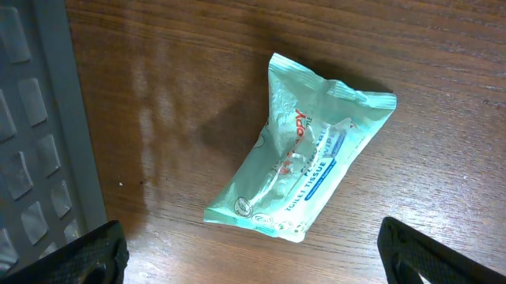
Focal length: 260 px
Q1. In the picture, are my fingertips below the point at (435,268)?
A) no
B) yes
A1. A

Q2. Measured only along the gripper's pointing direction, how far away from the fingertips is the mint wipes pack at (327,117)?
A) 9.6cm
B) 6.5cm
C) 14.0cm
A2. B

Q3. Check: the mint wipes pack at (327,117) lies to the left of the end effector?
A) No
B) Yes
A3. A

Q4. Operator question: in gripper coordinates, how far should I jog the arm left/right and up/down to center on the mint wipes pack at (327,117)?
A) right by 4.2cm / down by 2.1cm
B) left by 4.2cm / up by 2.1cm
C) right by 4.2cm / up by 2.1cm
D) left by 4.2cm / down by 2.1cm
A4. C

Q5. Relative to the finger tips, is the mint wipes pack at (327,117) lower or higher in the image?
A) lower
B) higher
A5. B

